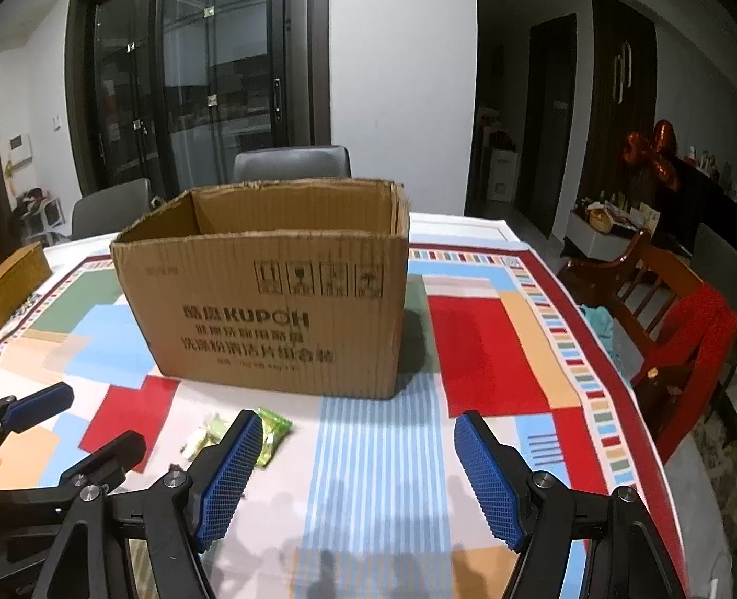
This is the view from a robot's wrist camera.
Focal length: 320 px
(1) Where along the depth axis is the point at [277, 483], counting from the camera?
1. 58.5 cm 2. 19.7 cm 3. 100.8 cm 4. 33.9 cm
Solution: 2
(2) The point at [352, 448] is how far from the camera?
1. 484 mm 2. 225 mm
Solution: 2
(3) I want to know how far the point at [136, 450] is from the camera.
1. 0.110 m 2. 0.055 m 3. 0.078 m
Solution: 1
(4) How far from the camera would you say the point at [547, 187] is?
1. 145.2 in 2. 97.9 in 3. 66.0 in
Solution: 2
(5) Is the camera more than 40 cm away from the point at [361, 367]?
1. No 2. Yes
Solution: 1
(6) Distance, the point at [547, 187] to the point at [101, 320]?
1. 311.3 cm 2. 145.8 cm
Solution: 1
